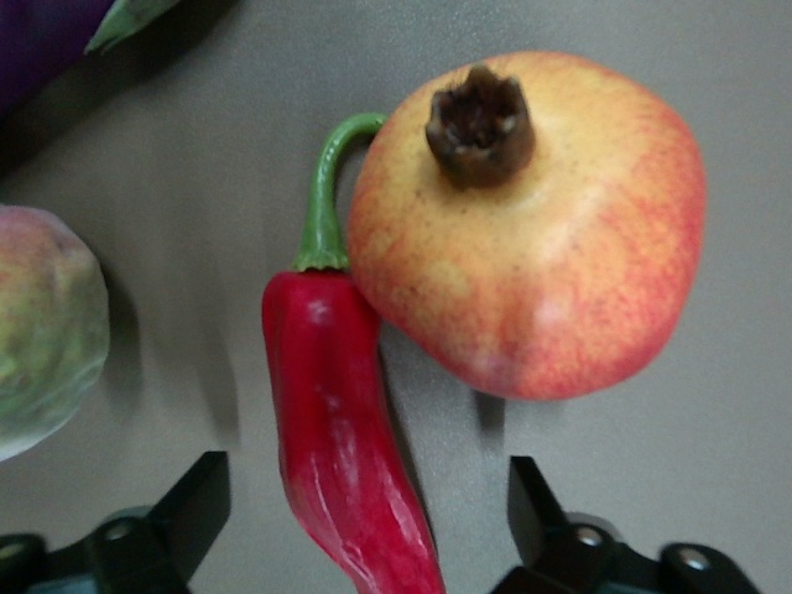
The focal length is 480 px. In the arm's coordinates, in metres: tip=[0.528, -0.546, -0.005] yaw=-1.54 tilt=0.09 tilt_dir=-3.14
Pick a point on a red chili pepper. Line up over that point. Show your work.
Red chili pepper: at (340, 422)
Going straight down, the gripper lands at: (369, 483)
Error right in the picture ~ -0.004 m
Error up in the picture ~ 0.038 m
Picture right, in the arm's axes = (cos(yaw), sin(yaw)) = (cos(-1.54), sin(-1.54)) = (0.031, -1.000)
Picture up, in the arm's axes = (-sin(yaw), cos(yaw)) = (1.000, 0.031)
Move = error right * picture right + error up * picture up = -0.004 * (0.031, -1.000) + 0.038 * (1.000, 0.031) = (0.038, 0.005) m
Goal = tip + move = (0.528, -0.546) + (0.038, 0.005) = (0.566, -0.541) m
Distance to move = sqrt(0.038**2 + 0.005**2) = 0.038 m
Lined up before the move (within 0.02 m)? 0.038 >= 0.02, so no
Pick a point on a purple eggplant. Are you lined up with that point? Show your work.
Purple eggplant: at (37, 43)
Going straight down, the gripper lands at: (369, 483)
Error right in the picture ~ -0.078 m
Error up in the picture ~ 0.134 m
Picture right, in the arm's axes = (cos(yaw), sin(yaw)) = (cos(-1.54), sin(-1.54)) = (0.031, -1.000)
Picture up, in the arm's axes = (-sin(yaw), cos(yaw)) = (1.000, 0.031)
Move = error right * picture right + error up * picture up = -0.078 * (0.031, -1.000) + 0.134 * (1.000, 0.031) = (0.132, 0.082) m
Goal = tip + move = (0.528, -0.546) + (0.132, 0.082) = (0.660, -0.464) m
Distance to move = sqrt(0.132**2 + 0.082**2) = 0.155 m
Lined up (within 0.02 m)? 0.155 >= 0.02, so no
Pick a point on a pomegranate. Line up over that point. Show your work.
Pomegranate: at (526, 222)
Going straight down, the gripper lands at: (369, 483)
Error right in the picture ~ 0.035 m
Error up in the picture ~ 0.088 m
Picture right, in the arm's axes = (cos(yaw), sin(yaw)) = (cos(-1.54), sin(-1.54)) = (0.031, -1.000)
Picture up, in the arm's axes = (-sin(yaw), cos(yaw)) = (1.000, 0.031)
Move = error right * picture right + error up * picture up = 0.035 * (0.031, -1.000) + 0.088 * (1.000, 0.031) = (0.089, -0.032) m
Goal = tip + move = (0.528, -0.546) + (0.089, -0.032) = (0.617, -0.578) m
Distance to move = sqrt(0.089**2 + (-0.032)**2) = 0.095 m
Lined up before the move (within 0.02 m)? 0.095 >= 0.02, so no
